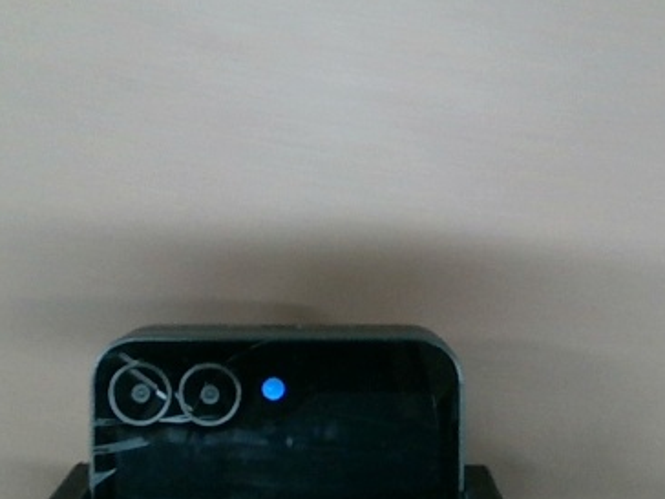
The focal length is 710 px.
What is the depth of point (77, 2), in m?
0.17
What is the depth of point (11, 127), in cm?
17.6
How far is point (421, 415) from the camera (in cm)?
13.0
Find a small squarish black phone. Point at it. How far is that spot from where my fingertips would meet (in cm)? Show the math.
Where the fingertips would meet: pixel (281, 491), depth ≈ 16.4 cm
Small squarish black phone: pixel (276, 467), depth ≈ 12.9 cm
Forward = object depth − fingertip depth = 12.9 − 16.4 = -3.5 cm
Right of the fingertips ≈ 0.1 cm
Down from the fingertips ≈ -1.8 cm
Distance = √(forward² + right² + down²) = √((-3.5)² + 0.1² + (-1.8)²) = 3.9 cm
